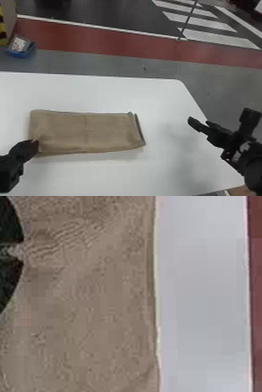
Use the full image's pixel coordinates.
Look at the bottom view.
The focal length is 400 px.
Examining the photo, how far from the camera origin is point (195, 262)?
434 mm

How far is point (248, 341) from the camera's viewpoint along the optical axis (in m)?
0.610

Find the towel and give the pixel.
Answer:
(74, 306)

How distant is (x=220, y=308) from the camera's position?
511mm

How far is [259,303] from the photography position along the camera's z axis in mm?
3124

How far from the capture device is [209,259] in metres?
0.462

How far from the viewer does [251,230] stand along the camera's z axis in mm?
2764

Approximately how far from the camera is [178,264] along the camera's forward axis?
40.9cm

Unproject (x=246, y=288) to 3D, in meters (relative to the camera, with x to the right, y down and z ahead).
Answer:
(0.167, -0.008, 0.567)

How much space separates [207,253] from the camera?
1.498ft

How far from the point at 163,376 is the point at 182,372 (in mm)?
40

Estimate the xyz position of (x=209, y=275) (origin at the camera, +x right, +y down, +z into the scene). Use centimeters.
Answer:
(9.4, -2.2, 46.9)
